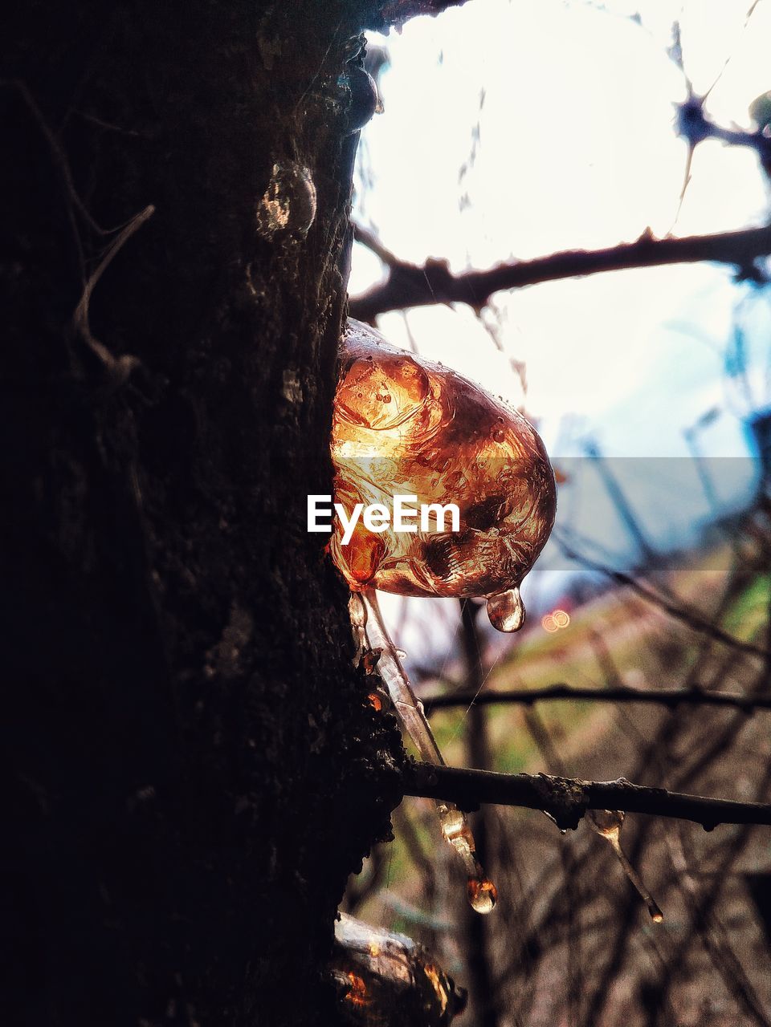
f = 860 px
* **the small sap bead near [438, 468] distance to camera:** 9.7 centimetres
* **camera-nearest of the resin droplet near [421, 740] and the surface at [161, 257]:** The surface at [161, 257]
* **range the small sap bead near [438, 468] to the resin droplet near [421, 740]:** 3.4 centimetres
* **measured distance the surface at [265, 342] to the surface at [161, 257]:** 1.0 centimetres
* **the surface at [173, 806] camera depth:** 6.0 centimetres
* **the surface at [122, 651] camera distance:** 5.9 centimetres
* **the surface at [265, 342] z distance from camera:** 7.0 centimetres
